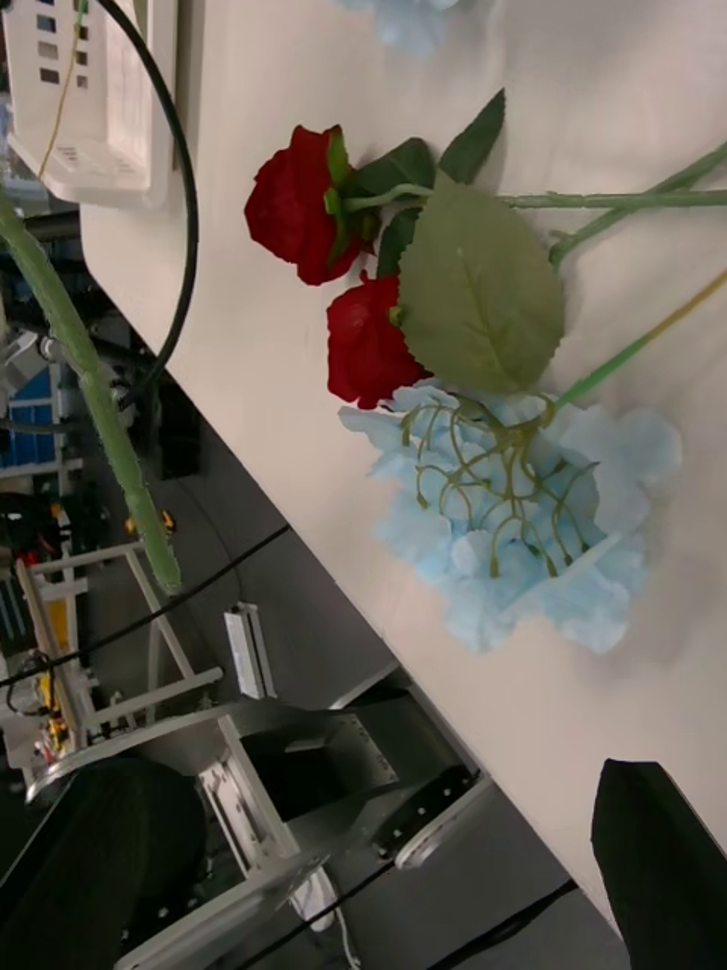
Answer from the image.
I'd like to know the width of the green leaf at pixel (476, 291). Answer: 90 mm
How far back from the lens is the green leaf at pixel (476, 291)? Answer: 301 mm
